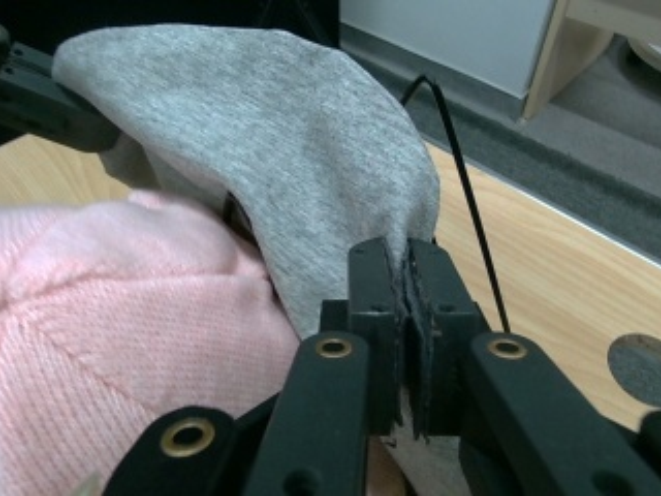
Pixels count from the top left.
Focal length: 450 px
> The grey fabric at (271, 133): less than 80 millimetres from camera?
Nope.
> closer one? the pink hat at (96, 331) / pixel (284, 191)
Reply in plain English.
Comparing the pink hat at (96, 331) and pixel (284, 191), the smaller distance from the camera belongs to the pink hat at (96, 331).
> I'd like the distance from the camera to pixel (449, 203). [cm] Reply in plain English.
In this image, the depth of pixel (449, 203) is roughly 37.0 centimetres.
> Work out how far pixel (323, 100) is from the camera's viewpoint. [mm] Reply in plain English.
From where the picture was taken, pixel (323, 100) is about 138 millimetres away.
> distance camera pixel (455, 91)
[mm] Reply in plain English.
The distance between the lens and pixel (455, 91) is 1445 millimetres.
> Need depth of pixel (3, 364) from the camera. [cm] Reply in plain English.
Pixel (3, 364) is at a depth of 9.0 centimetres.
